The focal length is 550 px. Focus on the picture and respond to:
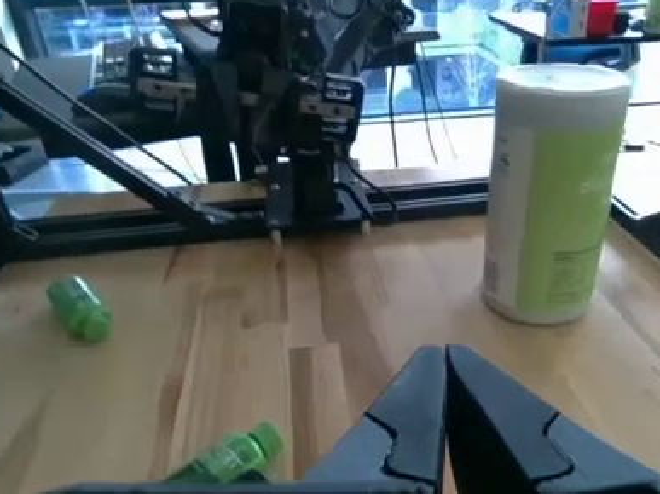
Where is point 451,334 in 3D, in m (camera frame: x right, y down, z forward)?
(0.110, 0.079, 0.484)

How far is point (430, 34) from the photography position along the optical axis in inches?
41.39

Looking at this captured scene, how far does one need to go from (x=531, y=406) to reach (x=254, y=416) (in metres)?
0.374

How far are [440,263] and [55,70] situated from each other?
3.184 feet

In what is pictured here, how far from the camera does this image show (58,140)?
610 millimetres

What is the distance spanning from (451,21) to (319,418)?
3.460 m

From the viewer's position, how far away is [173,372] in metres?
0.475

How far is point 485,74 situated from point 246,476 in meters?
3.628

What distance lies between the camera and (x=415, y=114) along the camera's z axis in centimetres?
364.2

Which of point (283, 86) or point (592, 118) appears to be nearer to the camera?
point (592, 118)

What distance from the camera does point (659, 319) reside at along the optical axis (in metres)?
0.474

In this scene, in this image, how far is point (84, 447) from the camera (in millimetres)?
412

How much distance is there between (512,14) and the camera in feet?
8.626

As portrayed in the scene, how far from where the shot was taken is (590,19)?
2.061 metres

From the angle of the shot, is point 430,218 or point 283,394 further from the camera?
point 430,218

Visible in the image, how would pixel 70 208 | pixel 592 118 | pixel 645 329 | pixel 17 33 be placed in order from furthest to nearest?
pixel 17 33, pixel 70 208, pixel 645 329, pixel 592 118

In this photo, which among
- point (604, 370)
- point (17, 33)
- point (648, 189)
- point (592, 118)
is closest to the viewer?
point (592, 118)

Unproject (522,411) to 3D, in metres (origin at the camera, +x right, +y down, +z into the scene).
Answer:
(0.026, 0.022, 0.071)

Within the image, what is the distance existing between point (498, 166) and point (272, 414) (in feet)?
0.881

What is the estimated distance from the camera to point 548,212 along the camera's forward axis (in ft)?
1.408

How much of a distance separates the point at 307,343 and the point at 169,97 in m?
0.236

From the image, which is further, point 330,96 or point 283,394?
point 330,96

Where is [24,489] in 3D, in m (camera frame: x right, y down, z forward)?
(-0.201, 0.162, 0.384)
